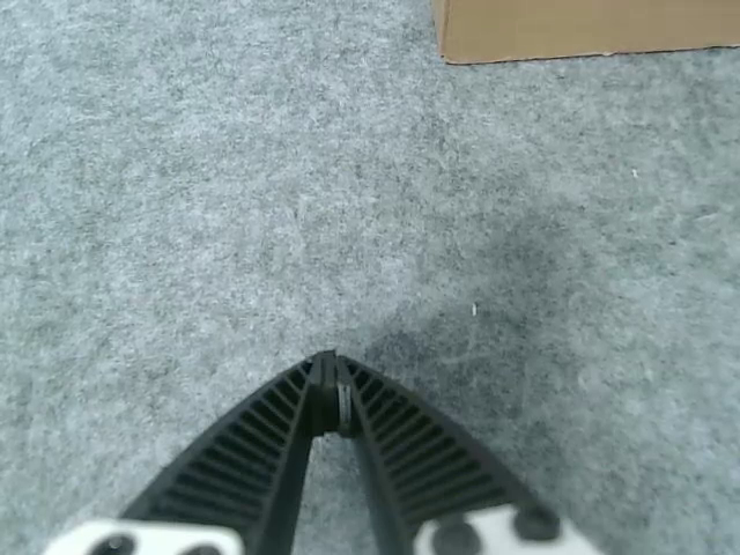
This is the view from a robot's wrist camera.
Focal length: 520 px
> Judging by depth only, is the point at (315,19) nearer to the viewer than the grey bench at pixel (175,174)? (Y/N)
N
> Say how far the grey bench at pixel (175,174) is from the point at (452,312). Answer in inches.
roughly 4.6 in
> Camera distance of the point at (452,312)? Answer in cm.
Roughly 17.2 cm.
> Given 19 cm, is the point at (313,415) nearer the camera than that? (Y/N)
Y
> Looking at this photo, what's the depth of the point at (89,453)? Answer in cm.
I'd say 15.9 cm.
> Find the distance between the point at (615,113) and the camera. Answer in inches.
About 8.0 in from the camera.
